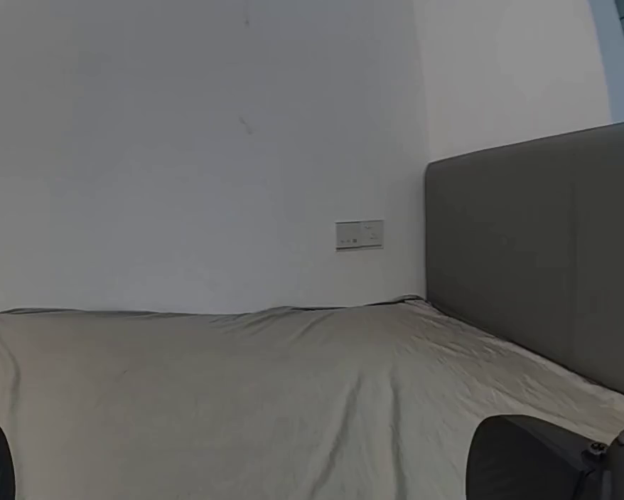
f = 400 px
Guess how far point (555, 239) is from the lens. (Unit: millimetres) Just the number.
804
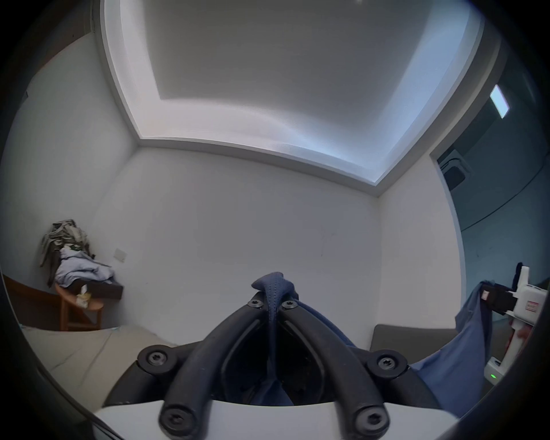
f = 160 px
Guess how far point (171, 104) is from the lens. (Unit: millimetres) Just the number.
1331
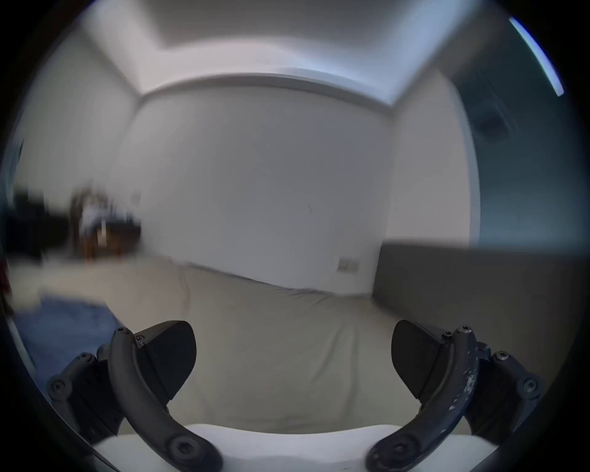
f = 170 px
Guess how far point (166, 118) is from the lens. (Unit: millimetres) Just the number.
1285
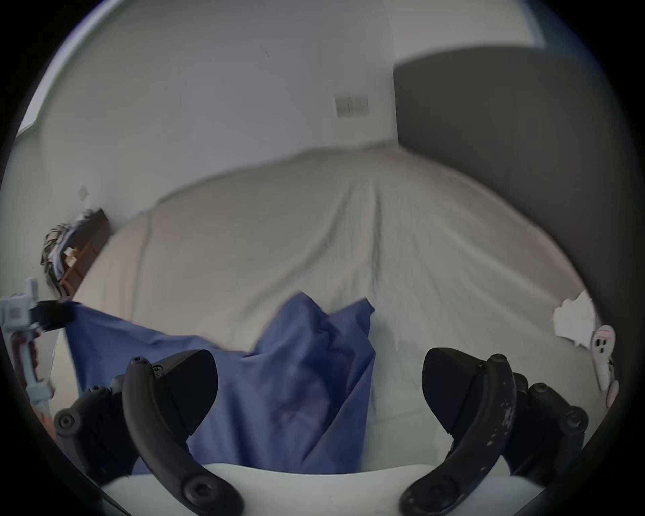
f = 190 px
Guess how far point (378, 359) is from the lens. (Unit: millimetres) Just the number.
184
